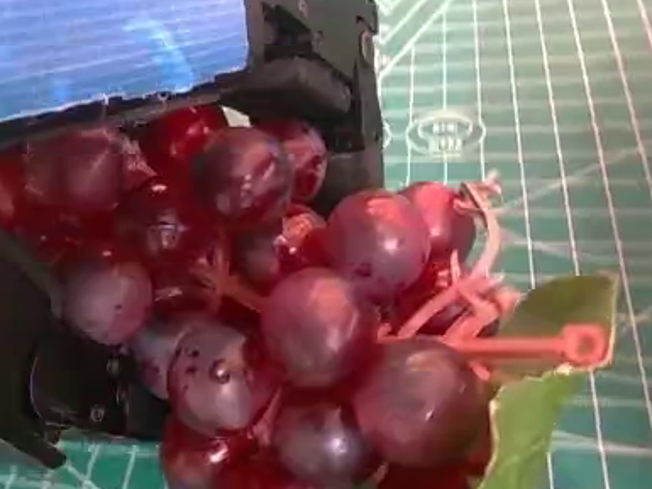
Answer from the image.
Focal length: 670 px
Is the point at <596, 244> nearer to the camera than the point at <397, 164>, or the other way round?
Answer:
point at <596, 244>
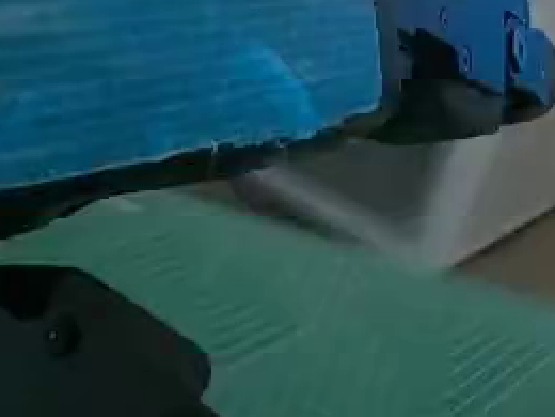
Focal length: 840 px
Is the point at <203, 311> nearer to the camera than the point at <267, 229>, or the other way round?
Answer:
point at <203, 311>
